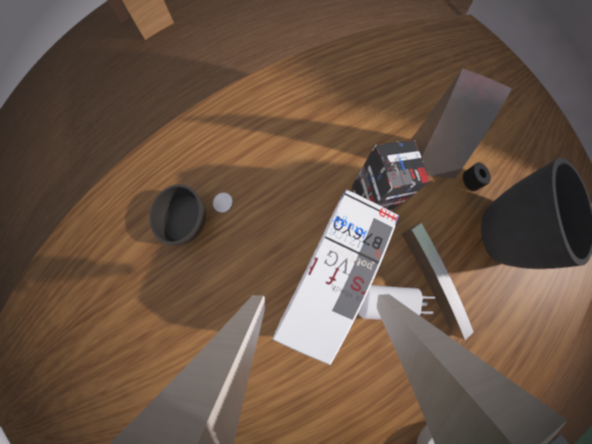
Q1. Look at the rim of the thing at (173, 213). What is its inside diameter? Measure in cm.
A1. 4.9

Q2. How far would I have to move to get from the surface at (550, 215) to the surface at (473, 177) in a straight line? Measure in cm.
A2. 10.4

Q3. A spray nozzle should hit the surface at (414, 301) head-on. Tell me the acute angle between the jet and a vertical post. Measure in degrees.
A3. 4

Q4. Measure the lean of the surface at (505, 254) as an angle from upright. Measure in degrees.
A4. 9

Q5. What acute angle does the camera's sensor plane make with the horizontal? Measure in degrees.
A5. 12

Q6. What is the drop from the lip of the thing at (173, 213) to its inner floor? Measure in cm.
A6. 1.9

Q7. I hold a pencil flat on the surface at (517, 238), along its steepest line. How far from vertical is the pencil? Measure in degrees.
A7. 4

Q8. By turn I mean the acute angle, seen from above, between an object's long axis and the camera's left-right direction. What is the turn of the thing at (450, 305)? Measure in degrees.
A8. 61

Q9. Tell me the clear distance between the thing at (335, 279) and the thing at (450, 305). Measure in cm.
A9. 3.0

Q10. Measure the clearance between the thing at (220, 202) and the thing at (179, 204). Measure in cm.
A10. 0.8

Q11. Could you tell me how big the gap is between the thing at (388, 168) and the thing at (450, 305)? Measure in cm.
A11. 2.3

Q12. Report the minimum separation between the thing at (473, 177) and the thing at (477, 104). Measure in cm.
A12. 1.1

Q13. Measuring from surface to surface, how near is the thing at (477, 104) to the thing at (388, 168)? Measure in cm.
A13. 3.7

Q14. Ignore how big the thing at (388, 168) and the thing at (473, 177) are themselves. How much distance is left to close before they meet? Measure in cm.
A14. 10.0

